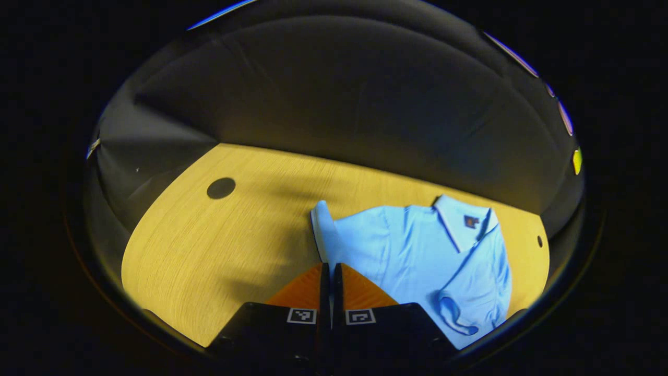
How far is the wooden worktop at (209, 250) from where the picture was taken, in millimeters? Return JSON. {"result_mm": 172}
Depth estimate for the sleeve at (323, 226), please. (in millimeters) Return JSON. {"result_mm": 199}
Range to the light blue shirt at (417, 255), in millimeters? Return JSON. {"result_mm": 207}
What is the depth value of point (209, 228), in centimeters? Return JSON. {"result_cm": 19.6}
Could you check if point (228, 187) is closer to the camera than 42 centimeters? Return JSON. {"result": true}
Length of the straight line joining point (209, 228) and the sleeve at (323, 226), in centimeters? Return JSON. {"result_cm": 17.5}
